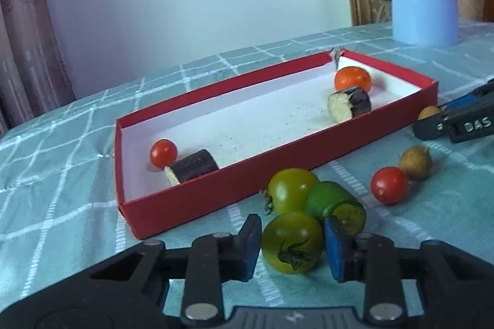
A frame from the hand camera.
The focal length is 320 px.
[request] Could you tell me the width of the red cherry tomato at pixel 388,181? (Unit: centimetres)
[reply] 2.6
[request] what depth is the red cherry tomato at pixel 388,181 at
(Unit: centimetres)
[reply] 20.3
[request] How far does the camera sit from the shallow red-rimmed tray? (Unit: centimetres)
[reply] 34.4
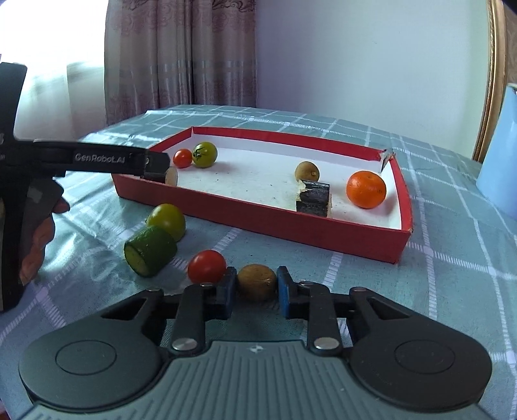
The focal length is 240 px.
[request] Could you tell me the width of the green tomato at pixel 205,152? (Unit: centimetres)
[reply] 3.4
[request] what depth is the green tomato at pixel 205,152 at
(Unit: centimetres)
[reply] 30.6
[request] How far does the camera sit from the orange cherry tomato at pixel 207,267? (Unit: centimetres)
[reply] 15.6
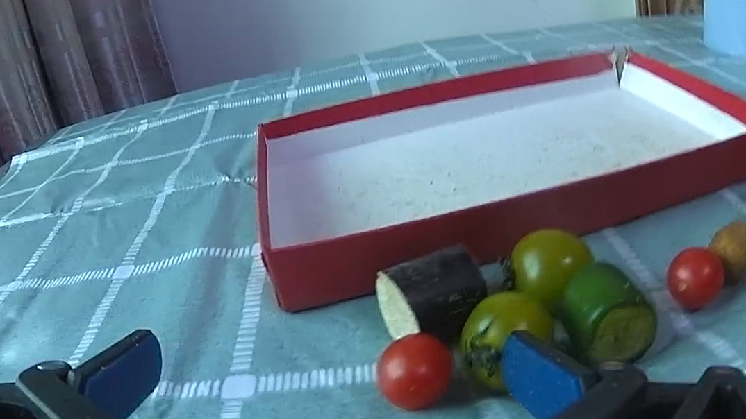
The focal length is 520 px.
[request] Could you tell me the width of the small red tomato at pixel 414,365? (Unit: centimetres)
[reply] 2.6
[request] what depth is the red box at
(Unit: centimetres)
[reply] 32.9
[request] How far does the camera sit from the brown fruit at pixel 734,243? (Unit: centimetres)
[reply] 17.4
